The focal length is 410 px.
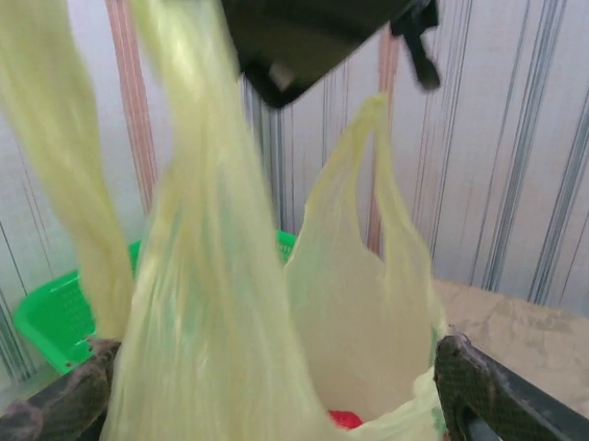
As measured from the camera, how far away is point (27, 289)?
20.42 inches

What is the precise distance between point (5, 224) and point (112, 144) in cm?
18.0

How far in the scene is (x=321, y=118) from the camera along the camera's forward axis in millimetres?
801

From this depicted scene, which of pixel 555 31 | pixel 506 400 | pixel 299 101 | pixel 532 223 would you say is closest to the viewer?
pixel 506 400

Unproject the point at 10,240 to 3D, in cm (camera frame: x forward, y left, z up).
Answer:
(49.0, 35.7, -2.5)

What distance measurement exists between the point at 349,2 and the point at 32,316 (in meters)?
0.55

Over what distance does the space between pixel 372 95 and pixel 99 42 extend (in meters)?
0.45

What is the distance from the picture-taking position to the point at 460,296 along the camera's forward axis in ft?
2.22

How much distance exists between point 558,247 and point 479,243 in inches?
4.60

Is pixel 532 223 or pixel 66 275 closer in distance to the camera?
pixel 66 275

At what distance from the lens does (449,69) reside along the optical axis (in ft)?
2.15

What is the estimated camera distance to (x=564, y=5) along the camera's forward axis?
0.56 m

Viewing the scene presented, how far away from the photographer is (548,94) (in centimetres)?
60.2

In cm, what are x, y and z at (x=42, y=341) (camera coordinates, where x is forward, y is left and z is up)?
(44.1, 28.4, -13.6)

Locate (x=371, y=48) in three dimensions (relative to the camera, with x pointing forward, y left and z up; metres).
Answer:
(0.706, -0.133, 0.298)

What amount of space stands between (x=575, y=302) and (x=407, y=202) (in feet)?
1.04

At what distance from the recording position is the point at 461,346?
84 millimetres

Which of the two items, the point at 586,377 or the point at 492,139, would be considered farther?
the point at 492,139

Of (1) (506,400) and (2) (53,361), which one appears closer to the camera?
(1) (506,400)

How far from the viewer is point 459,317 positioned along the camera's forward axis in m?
0.63

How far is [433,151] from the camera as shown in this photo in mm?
717

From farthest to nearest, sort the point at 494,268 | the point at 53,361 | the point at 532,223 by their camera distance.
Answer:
1. the point at 494,268
2. the point at 532,223
3. the point at 53,361

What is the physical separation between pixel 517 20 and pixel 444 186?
10.64 inches
